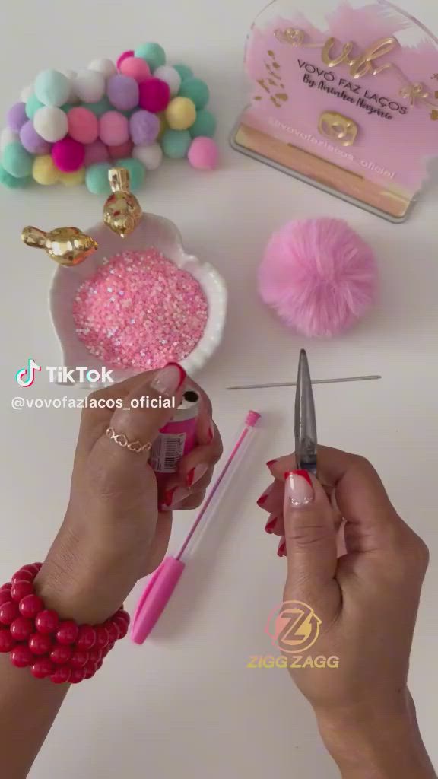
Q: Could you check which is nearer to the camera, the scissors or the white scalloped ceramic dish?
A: scissors
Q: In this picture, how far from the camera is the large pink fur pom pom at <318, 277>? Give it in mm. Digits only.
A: 518
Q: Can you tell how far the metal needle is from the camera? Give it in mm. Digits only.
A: 524
